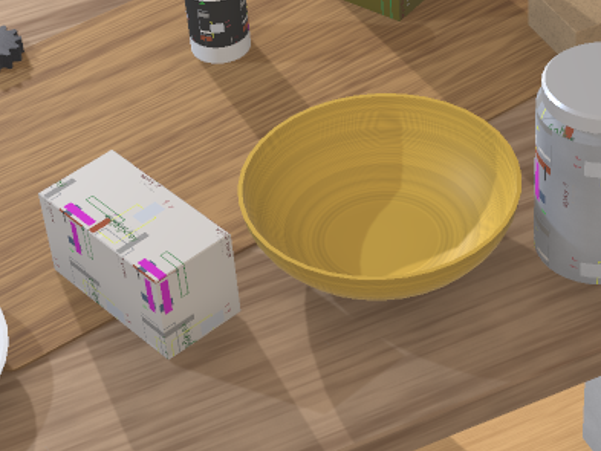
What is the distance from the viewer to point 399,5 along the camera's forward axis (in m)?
1.441

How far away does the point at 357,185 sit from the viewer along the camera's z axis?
1299mm

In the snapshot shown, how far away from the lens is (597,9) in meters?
1.382

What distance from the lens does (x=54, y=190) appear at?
4.007 feet

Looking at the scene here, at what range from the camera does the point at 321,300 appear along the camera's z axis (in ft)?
4.038

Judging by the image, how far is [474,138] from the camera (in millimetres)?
1275

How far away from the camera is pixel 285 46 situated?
56.61 inches

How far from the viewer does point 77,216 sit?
3.939 ft
